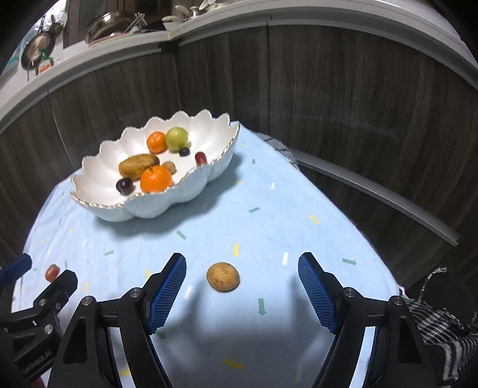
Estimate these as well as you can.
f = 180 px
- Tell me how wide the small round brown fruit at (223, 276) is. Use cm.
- Somewhere near 2.8 cm.
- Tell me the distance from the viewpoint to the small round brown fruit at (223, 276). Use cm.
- Close to 14.2 cm.
